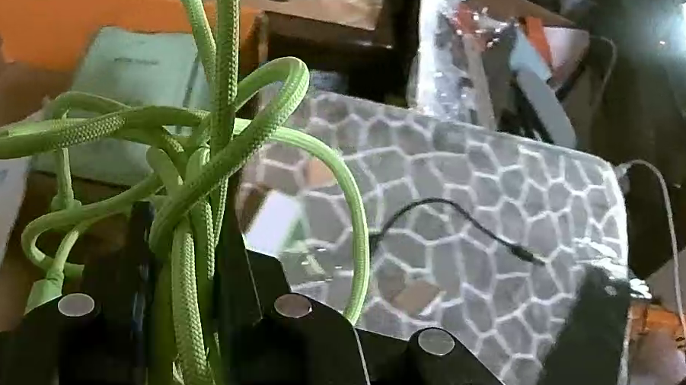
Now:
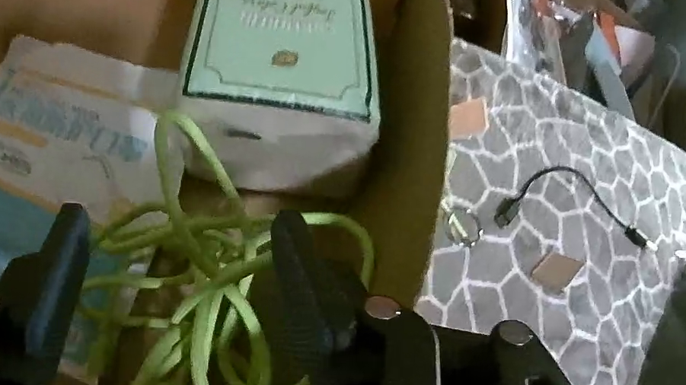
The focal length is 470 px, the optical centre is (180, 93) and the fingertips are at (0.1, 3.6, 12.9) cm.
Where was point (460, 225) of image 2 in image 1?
[316, 264]
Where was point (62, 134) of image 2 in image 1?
out of view
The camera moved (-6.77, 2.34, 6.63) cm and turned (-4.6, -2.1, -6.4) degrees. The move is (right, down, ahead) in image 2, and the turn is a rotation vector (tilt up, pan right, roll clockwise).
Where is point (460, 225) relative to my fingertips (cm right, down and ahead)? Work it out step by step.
Match in image 1: (316, 264)
Lens distortion: too large to triangulate
Estimated depth ≈ 22.1 cm
Right of the camera ≈ 15.6 cm
Down from the camera ≈ 7.4 cm
From the fingertips = (right, down, depth) - fingertips = (15.6, 7.4, 22.1) - (0.1, 3.6, 12.9) = (15.5, 3.8, 9.2) cm
Between the fingers? no
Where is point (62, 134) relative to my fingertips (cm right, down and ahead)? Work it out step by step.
Match in image 1: out of view, so can't triangulate
Estimated depth ≈ 25.8 cm
Right of the camera ≈ -6.7 cm
Down from the camera ≈ 2.3 cm
From the fingertips = (right, down, depth) - fingertips = (-6.7, 2.3, 25.8) - (0.1, 3.6, 12.9) = (-6.8, -1.3, 12.9) cm
Between the fingers? no
